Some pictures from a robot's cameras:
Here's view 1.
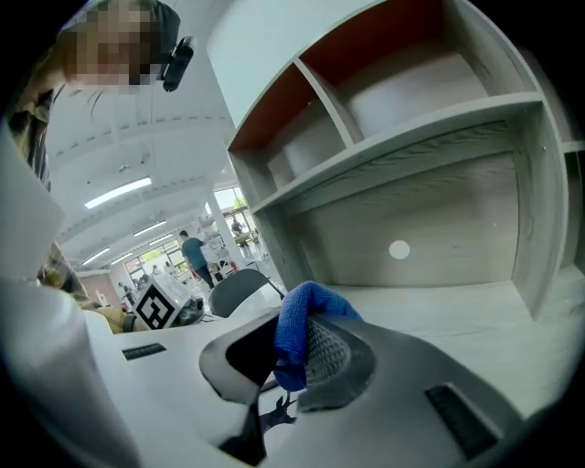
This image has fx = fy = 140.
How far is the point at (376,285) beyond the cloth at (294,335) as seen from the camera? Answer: Depth-wise, the point at (376,285) exceeds the cloth at (294,335) by 28.0 centimetres.
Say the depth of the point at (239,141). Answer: In camera coordinates, the point at (239,141) has a depth of 34.3 centimetres.
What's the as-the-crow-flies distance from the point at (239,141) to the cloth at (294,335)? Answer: The actual distance between the point at (239,141) and the cloth at (294,335) is close to 45.6 centimetres.
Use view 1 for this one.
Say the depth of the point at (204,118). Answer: The point at (204,118) appears at a camera distance of 147.7 centimetres.
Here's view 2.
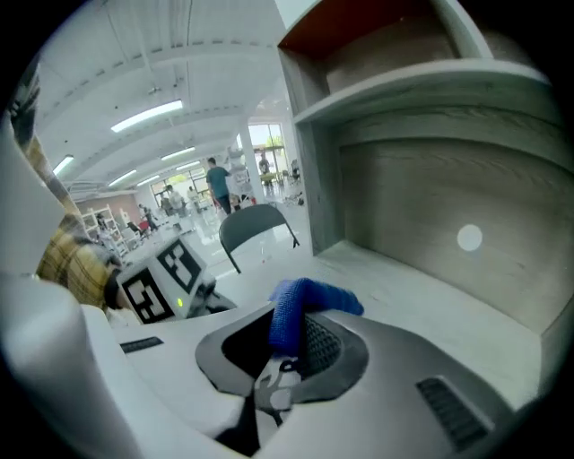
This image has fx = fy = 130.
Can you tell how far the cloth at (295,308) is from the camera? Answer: The cloth at (295,308) has a depth from the camera of 8.6 centimetres.
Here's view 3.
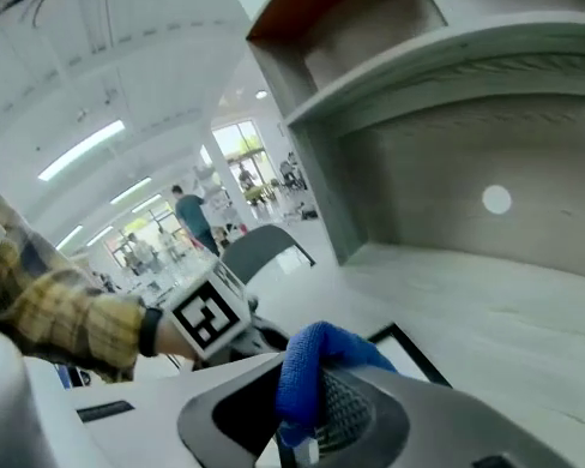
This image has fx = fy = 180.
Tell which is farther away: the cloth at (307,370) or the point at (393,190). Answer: Comparing the cloth at (307,370) with the point at (393,190), the object at greater depth is the point at (393,190).
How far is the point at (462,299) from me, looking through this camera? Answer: The point at (462,299) sits 20.7 centimetres from the camera.
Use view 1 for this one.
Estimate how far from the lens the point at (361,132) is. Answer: From the look of it, the point at (361,132) is 23.7 centimetres from the camera.
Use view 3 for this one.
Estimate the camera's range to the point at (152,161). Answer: The point at (152,161) lies at roughly 339.6 centimetres from the camera.
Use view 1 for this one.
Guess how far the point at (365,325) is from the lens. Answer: The camera sees the point at (365,325) at a depth of 6.8 centimetres.
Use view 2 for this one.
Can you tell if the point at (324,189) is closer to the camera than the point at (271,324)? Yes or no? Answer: no
